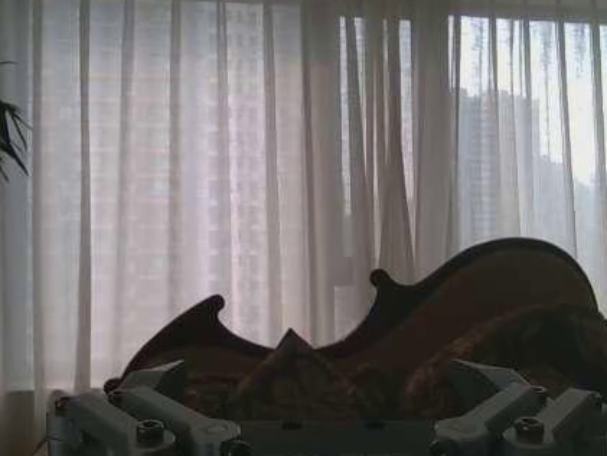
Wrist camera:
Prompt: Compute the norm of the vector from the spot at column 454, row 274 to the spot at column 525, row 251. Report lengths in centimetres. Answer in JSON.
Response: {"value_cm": 26.2}

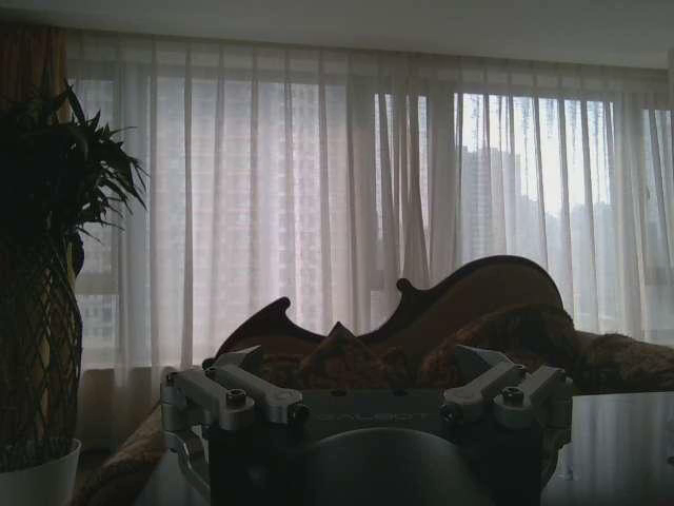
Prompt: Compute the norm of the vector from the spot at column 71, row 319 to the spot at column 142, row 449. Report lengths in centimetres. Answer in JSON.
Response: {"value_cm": 100.7}

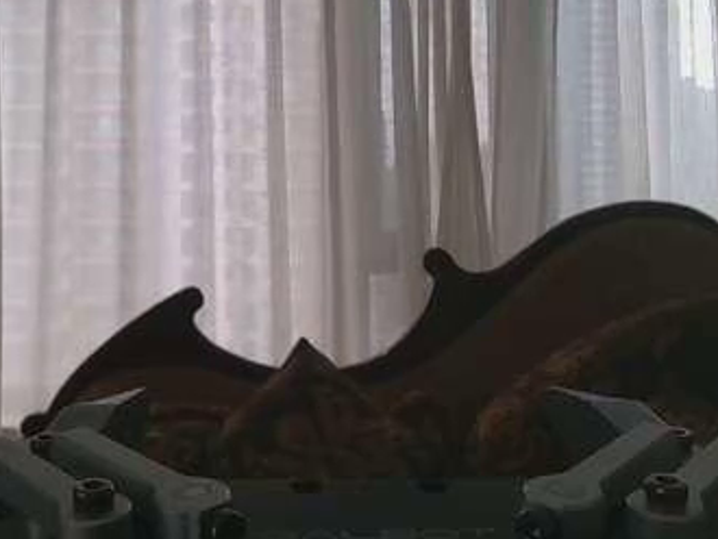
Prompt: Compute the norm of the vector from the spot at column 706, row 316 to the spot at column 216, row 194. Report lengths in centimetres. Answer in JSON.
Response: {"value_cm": 129.2}

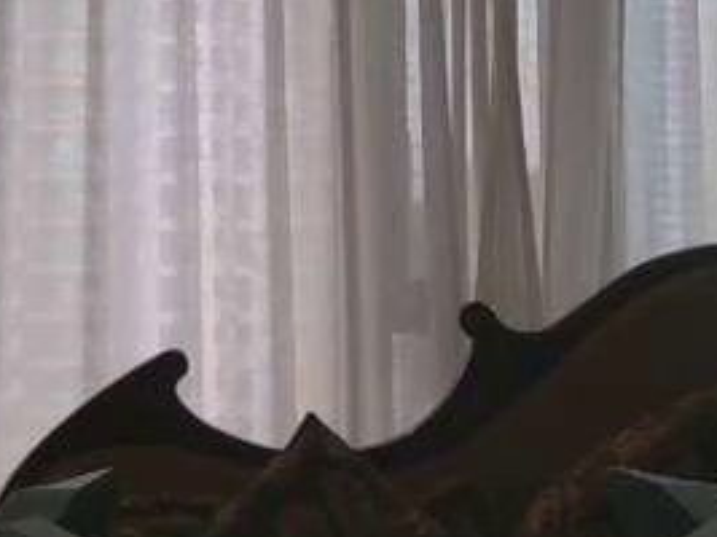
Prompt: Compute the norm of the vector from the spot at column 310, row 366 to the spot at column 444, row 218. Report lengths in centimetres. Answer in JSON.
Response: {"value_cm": 47.1}

